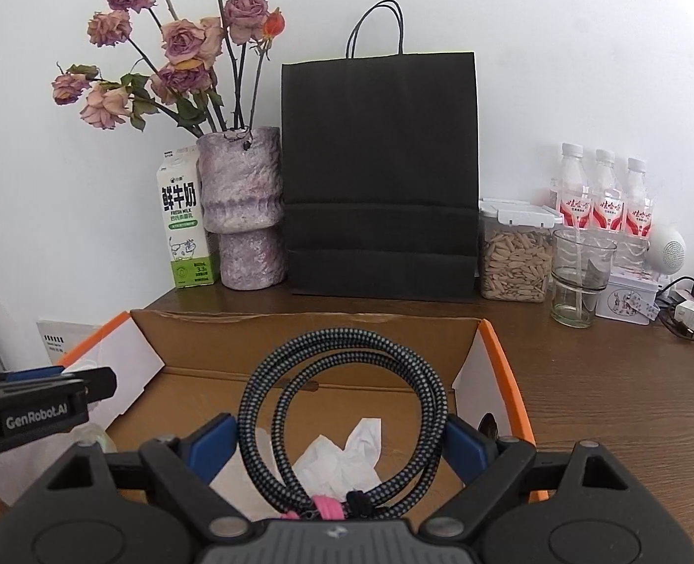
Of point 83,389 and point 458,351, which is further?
point 458,351

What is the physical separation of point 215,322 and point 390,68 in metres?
0.368

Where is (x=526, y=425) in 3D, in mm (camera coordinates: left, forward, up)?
(-90, 157, -68)

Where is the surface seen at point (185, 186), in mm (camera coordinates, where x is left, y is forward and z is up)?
(253, 534, 158)

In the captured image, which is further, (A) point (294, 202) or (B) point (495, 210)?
(A) point (294, 202)

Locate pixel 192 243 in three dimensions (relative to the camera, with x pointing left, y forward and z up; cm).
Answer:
(25.2, 56.4, 6.8)

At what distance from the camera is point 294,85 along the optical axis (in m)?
0.442

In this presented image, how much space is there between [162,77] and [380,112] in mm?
278

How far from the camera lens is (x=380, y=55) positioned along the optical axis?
1.568 feet

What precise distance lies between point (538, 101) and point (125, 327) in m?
0.620

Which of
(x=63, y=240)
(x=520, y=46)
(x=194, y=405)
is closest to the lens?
(x=194, y=405)

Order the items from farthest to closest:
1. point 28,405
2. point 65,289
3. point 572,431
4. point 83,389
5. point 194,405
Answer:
point 65,289 → point 194,405 → point 572,431 → point 83,389 → point 28,405

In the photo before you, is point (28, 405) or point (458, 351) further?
point (458, 351)

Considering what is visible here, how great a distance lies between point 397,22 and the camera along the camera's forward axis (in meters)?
0.453

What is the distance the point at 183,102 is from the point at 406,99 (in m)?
0.317

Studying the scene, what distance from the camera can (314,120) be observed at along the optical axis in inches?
17.84

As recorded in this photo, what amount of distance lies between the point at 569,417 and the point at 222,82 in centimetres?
60.3

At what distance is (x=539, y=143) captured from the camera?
1.591 feet

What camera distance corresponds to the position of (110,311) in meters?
0.794

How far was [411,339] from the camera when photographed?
11.21 inches

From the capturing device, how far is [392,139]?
43.8 cm

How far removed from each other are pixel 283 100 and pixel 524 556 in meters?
0.513

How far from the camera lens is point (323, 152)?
0.463 m
